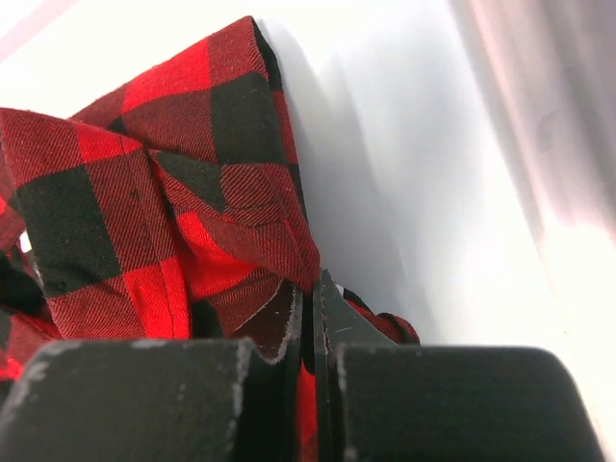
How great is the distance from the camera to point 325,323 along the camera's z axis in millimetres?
90

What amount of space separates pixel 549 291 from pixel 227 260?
145 mm

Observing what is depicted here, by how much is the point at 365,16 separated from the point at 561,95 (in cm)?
10.0

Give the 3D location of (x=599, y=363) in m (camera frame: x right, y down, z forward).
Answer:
(0.127, 0.061, 0.164)

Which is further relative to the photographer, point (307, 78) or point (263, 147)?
point (307, 78)

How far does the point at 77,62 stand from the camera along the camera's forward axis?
0.257 metres

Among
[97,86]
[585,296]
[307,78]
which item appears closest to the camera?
[585,296]

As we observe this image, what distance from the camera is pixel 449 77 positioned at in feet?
0.591

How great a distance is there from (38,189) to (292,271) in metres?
0.103

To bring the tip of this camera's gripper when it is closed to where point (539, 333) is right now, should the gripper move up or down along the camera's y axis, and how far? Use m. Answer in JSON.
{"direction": "down", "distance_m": 0.033}

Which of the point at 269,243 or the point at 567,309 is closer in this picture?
the point at 269,243

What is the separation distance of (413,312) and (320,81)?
12.9 cm

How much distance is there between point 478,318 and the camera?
0.179 m

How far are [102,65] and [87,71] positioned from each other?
1.4cm

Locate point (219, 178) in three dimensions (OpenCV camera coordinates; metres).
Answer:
(-0.034, -0.017, 0.139)

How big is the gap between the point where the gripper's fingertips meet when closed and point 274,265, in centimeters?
2.2

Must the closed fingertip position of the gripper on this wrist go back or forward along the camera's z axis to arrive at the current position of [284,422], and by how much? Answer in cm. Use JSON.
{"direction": "back", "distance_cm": 8.9}

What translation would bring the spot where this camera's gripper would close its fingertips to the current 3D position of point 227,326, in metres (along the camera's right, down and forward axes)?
(-0.032, 0.023, 0.001)

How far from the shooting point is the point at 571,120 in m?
0.161

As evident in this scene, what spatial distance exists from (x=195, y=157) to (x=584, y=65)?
0.531ft

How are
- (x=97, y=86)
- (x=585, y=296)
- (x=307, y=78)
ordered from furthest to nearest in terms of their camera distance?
(x=97, y=86)
(x=307, y=78)
(x=585, y=296)

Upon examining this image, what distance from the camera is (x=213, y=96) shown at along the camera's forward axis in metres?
0.154

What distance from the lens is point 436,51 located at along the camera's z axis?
0.595ft

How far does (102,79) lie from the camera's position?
25.1cm

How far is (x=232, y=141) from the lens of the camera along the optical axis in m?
0.148

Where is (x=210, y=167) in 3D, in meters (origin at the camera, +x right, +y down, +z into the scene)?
(-0.038, -0.021, 0.140)
